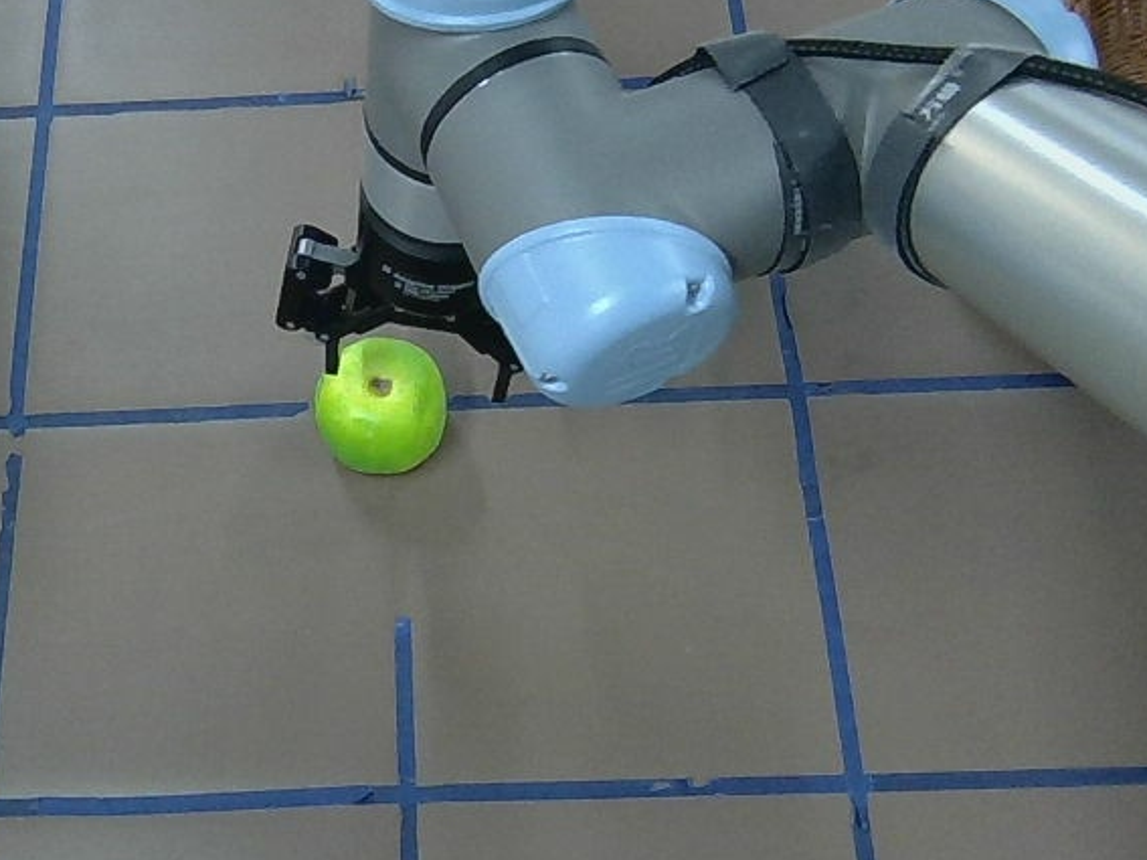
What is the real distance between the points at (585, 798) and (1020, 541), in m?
0.301
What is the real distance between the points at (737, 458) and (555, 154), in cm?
43.8
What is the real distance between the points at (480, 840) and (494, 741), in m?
0.055
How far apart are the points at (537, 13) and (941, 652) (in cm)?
49.2
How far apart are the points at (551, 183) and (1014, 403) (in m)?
0.521
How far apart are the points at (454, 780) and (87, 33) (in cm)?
59.0
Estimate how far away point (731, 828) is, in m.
0.769
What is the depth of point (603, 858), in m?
0.767
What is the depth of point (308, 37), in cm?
100.4
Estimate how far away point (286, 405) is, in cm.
88.6
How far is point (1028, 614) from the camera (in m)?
0.808
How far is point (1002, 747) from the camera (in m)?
0.775
